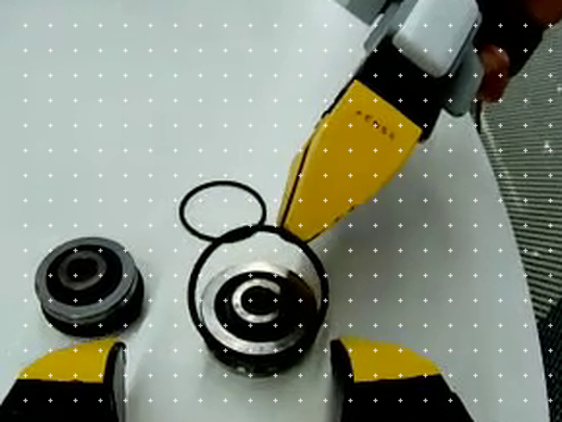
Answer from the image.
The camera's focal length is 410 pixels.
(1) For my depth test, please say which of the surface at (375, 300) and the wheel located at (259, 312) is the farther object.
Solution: the surface at (375, 300)
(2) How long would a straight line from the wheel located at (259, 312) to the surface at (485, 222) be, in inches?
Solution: 5.7 inches
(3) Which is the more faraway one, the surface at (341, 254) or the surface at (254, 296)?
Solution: the surface at (341, 254)
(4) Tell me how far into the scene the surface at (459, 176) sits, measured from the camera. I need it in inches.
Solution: 9.6 inches
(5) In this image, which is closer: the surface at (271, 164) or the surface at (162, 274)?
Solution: the surface at (162, 274)
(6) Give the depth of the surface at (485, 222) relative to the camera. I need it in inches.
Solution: 8.4 inches
